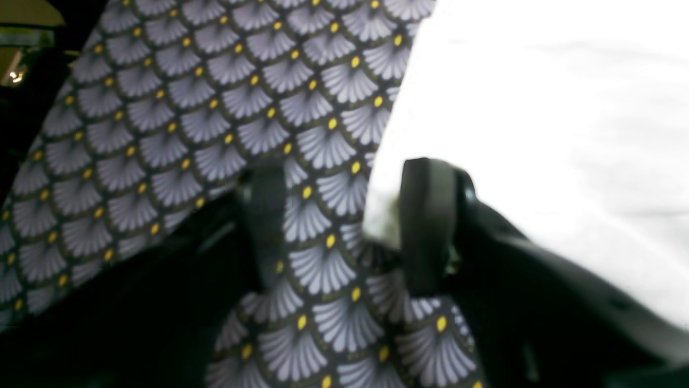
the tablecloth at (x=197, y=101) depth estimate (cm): 20
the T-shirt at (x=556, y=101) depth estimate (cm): 16
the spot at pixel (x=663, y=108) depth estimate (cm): 15
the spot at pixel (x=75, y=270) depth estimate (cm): 18
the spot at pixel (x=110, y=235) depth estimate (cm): 18
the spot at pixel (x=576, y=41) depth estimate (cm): 17
